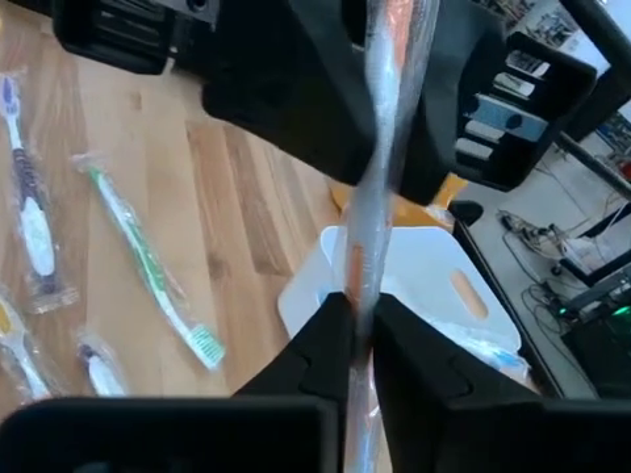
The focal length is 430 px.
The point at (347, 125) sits 8.8 centimeters from the camera.
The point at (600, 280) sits 285.9 centimeters from the camera.
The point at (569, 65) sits 15.8 centimeters from the camera.
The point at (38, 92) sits 35.9 centimeters from the camera.
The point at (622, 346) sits 243.9 centimeters from the camera.
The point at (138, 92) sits 43.5 centimeters from the camera.
